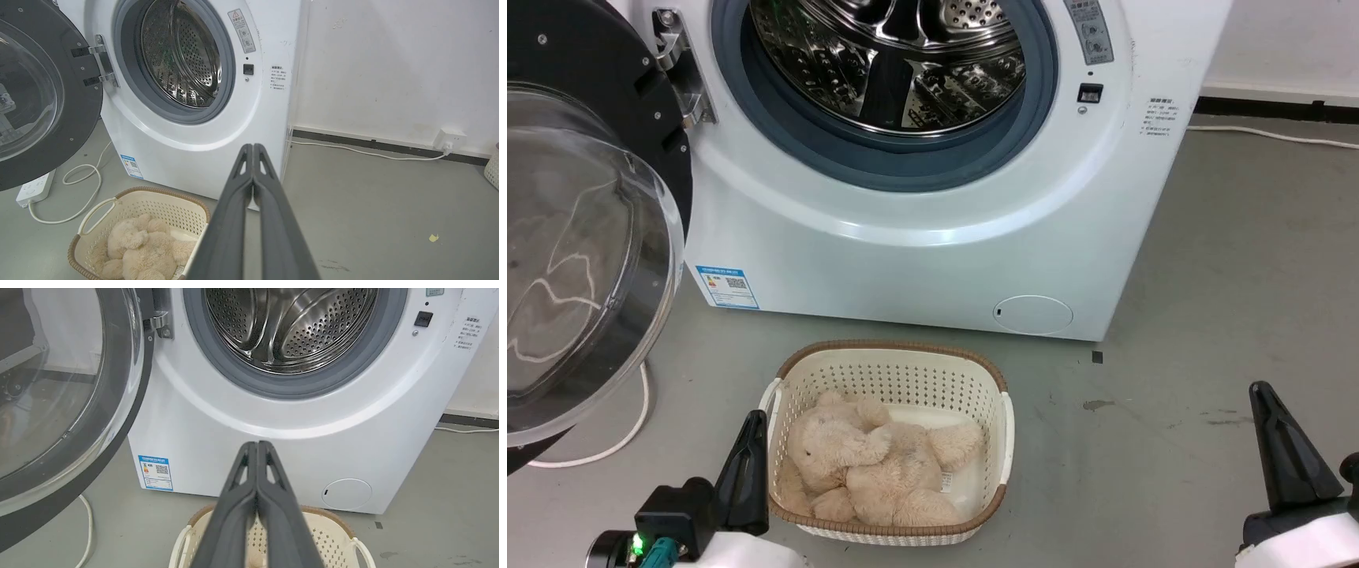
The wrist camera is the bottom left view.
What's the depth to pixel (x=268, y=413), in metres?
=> Approx. 0.525 metres
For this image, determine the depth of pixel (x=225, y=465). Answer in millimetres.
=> Approx. 595 millimetres
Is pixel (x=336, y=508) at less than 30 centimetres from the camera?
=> No
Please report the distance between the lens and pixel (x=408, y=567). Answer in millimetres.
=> Approx. 562 millimetres
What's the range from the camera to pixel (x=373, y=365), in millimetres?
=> Approx. 451 millimetres
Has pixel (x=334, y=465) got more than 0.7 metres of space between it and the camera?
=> No
